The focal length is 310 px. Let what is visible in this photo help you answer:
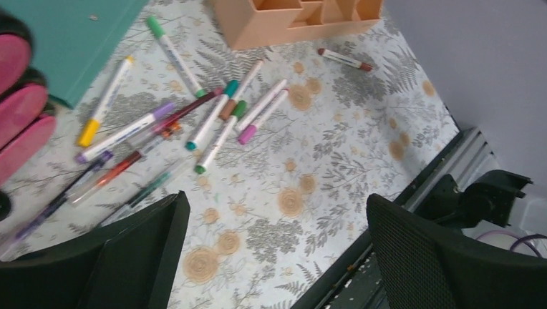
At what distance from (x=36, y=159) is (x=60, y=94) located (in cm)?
7.0

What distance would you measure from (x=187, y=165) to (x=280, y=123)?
0.515 feet

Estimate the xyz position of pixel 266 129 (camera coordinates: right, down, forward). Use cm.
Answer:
(-1.0, -3.6, 45.0)

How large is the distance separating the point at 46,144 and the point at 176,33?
215 millimetres

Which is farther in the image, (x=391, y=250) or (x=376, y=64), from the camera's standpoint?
(x=376, y=64)

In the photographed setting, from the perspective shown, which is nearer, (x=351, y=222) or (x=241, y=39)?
(x=241, y=39)

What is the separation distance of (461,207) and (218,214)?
38.6 cm

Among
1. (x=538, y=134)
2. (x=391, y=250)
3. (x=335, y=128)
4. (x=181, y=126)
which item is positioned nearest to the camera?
(x=391, y=250)

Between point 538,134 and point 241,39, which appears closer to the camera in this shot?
point 241,39

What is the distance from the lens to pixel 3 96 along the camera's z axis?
0.684ft

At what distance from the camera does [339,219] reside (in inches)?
18.34

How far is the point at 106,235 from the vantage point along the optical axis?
9.0 cm

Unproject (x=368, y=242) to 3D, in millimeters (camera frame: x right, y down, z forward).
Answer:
(152, 140, 486)

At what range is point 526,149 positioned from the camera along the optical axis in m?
0.70

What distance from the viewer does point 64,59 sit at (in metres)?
0.33

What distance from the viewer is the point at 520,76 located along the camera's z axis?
0.64 meters

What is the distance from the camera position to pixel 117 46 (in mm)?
382

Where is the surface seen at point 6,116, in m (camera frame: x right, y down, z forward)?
(-0.191, -0.027, 0.223)

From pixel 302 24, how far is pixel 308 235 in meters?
0.35

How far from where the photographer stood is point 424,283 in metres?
0.09

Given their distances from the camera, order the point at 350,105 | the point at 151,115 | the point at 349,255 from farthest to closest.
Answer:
the point at 350,105 → the point at 349,255 → the point at 151,115

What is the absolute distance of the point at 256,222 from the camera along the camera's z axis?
402 millimetres

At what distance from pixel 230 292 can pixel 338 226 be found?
18.7cm
